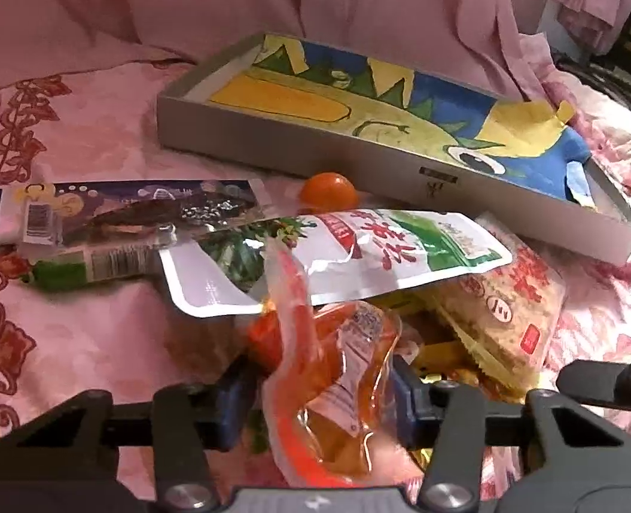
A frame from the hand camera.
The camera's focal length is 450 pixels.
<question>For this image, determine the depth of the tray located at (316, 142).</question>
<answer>Looks like 26.1cm.</answer>
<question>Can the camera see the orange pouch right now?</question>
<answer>Yes</answer>
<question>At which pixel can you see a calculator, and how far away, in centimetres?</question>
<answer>There isn't a calculator in this view.</answer>
